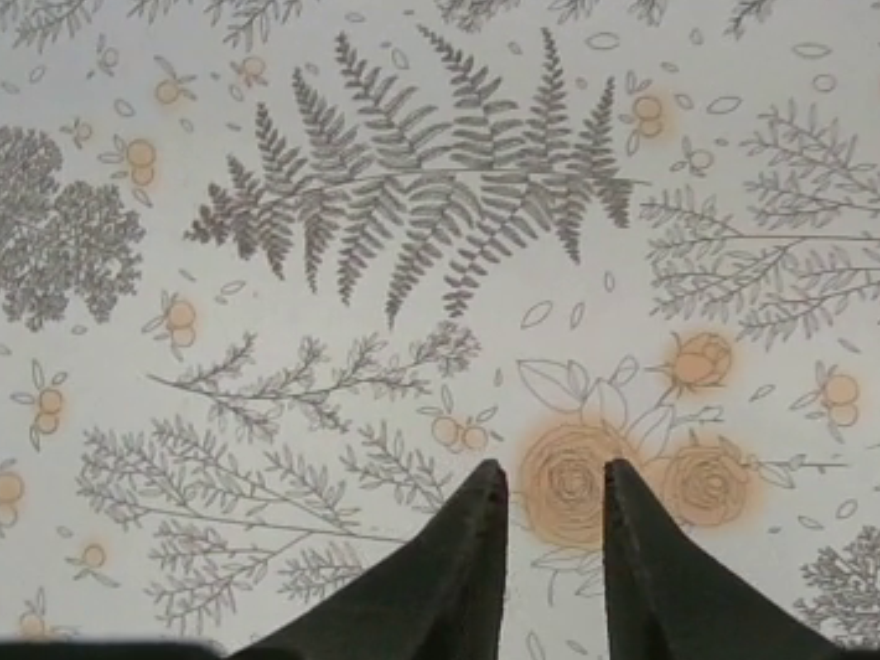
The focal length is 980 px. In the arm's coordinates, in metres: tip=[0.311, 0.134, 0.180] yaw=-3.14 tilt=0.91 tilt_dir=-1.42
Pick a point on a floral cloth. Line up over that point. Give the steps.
Floral cloth: pixel (281, 137)
Where the gripper would land: (656, 431)
Gap right in the picture ≈ -0.130 m
Gap up in the picture ≈ 0.100 m
Picture right, in the arm's axes = (cos(yaw), sin(yaw)) = (cos(-3.14), sin(-3.14)) = (-1.000, -0.002)
Picture up, in the arm's axes = (-sin(yaw), cos(yaw)) = (0.002, -1.000)
Move = gap right * picture right + gap up * picture up = -0.130 * (-1.000, -0.002) + 0.100 * (0.002, -1.000) = (0.130, -0.100) m
Goal = tip + move = (0.311, 0.134) + (0.130, -0.100) = (0.441, 0.034) m
Length of the move = sqrt(0.130^2 + (-0.100)^2) = 0.164 m
Lined up to begin with (within 0.02 m)? 0.164 >= 0.02, so no
